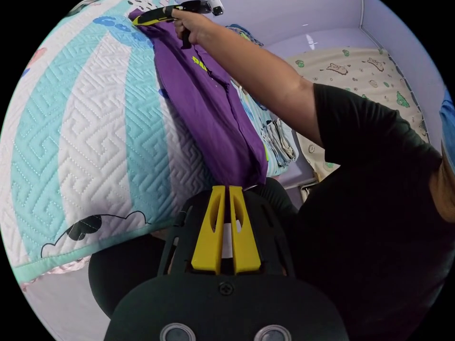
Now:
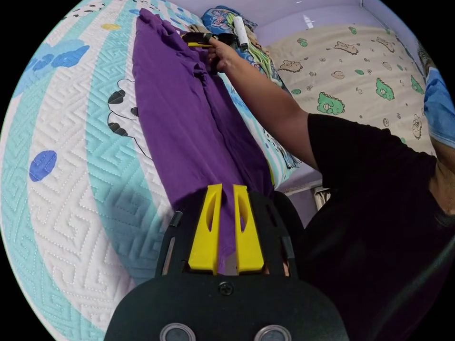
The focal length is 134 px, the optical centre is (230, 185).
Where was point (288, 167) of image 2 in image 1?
[279, 165]
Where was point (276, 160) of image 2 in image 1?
[270, 157]
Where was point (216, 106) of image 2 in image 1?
[234, 106]
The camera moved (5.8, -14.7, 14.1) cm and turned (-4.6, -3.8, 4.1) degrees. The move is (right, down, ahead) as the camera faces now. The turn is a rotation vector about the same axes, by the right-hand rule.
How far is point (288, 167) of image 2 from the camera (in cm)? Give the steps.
Same point in image 1: (279, 165)
Lens distortion: small
Corrected for the turn = (279, 165) rotated by (4.6, 3.8, -4.1) degrees = (288, 149)
Shift in y = 149 - 167 = -18 px
Pixels from centre = 149 - 185 = -36 px
Depth = (focal length * move down - pixels from centre * move ahead) / shift = (134 * (-14.7) - (-36) * 14.1) / (-18) = (-1969.8 - (-507.6)) / (-18) = -1462.2 / (-18) = 81.2 cm
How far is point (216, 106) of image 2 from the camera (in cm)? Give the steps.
Same point in image 1: (234, 106)
Lens distortion: too large to triangulate
Estimated depth ~ 29.7 cm
